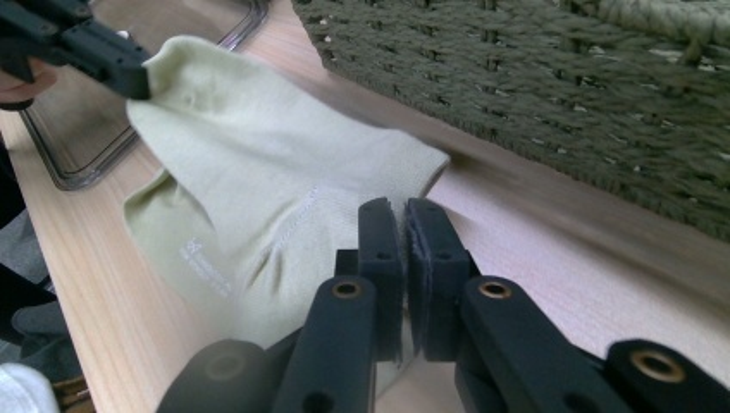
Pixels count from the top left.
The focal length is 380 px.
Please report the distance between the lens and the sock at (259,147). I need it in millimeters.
Approx. 181 mm

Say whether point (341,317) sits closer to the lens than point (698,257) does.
Yes

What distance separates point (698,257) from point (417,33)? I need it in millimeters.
Approx. 121 mm

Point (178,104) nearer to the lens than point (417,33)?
No

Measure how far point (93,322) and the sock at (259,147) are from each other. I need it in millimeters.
Approx. 127 mm

